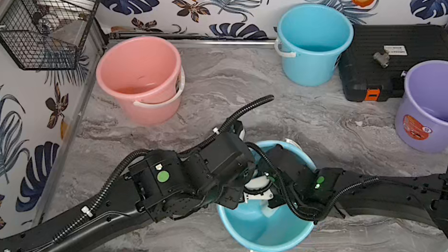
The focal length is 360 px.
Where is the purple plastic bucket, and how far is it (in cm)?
(441, 101), 88.2 cm
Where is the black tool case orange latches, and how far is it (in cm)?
(373, 66), 108.2 cm
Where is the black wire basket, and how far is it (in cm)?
(44, 17), 84.6 cm
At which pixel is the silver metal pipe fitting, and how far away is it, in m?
(383, 59), 1.077 m
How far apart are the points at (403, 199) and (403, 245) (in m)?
0.412
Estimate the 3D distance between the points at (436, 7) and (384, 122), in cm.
43.4
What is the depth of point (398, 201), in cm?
51.7
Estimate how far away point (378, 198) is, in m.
0.543
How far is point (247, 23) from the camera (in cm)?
122.4
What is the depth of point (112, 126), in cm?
103.5
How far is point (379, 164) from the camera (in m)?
0.965
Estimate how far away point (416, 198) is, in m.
0.498
